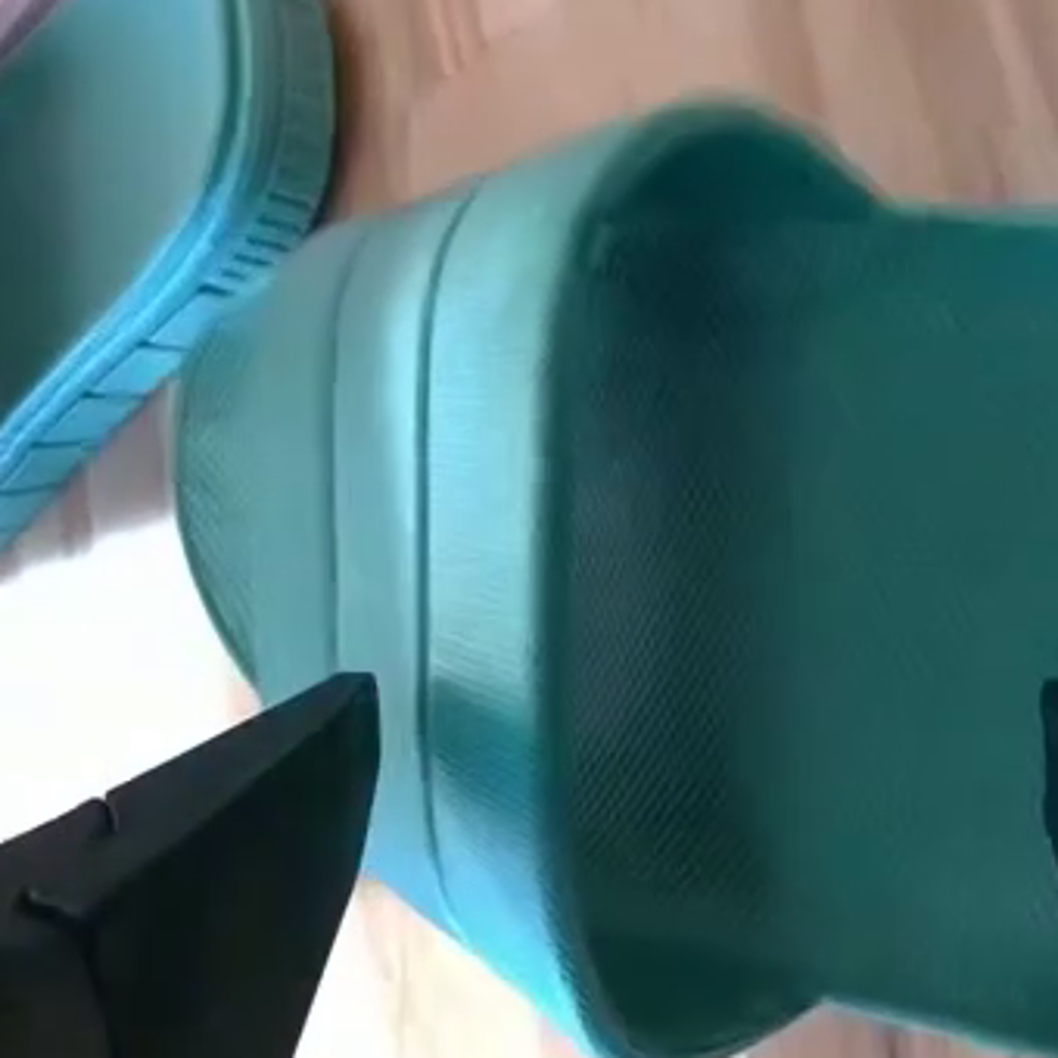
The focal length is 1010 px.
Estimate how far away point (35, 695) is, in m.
0.289
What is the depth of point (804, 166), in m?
0.114
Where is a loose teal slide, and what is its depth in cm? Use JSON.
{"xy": [882, 577], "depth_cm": 11.8}
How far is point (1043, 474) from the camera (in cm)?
10.8
